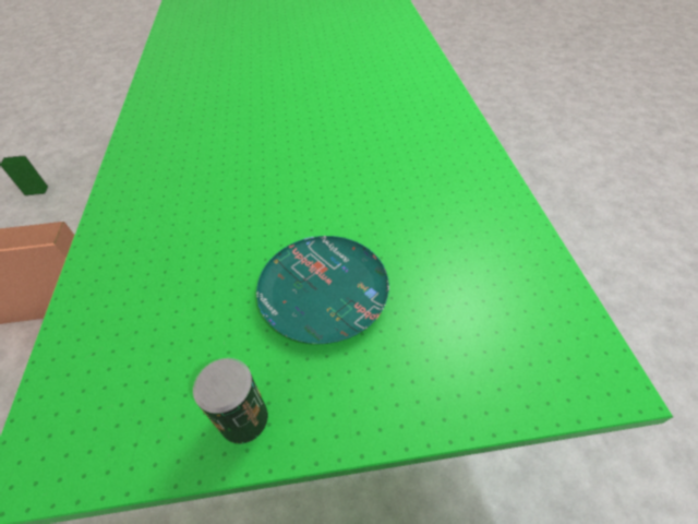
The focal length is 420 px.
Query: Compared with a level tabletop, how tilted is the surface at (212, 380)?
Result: 0 deg
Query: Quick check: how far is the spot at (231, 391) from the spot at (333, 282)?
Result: 284mm
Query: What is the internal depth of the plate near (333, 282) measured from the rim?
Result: 15mm
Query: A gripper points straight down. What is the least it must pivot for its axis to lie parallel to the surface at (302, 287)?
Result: 90 deg
